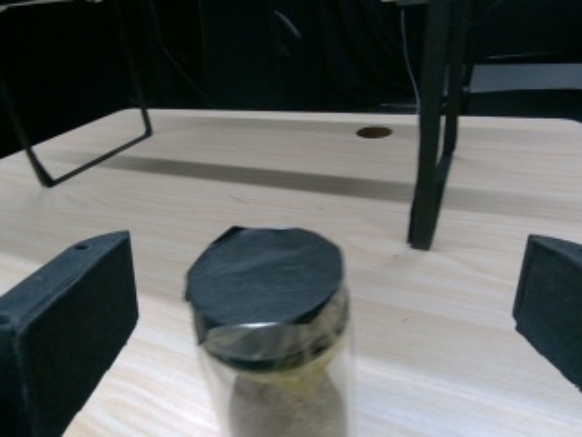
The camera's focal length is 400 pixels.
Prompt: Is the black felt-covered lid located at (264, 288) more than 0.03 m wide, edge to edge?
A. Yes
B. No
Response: A

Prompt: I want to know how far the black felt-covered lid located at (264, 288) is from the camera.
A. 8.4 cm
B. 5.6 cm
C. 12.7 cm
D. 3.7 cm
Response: C

